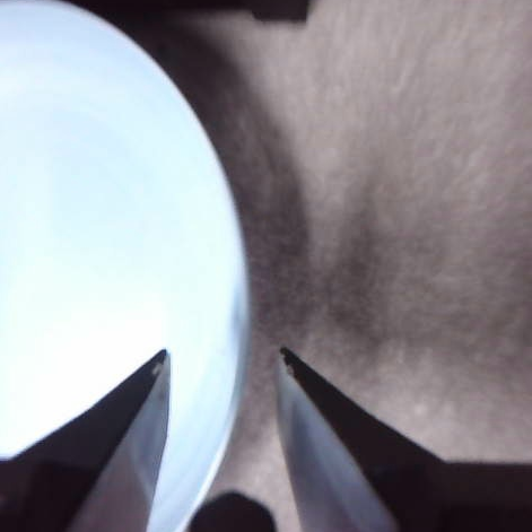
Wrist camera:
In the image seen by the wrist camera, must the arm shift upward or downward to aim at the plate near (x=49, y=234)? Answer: up
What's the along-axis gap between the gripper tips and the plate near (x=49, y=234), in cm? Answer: 7.1 cm
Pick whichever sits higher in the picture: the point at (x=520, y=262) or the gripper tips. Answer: the point at (x=520, y=262)
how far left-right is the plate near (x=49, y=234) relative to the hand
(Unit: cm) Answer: left 6.7 cm
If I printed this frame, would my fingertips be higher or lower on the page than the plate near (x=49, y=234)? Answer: lower
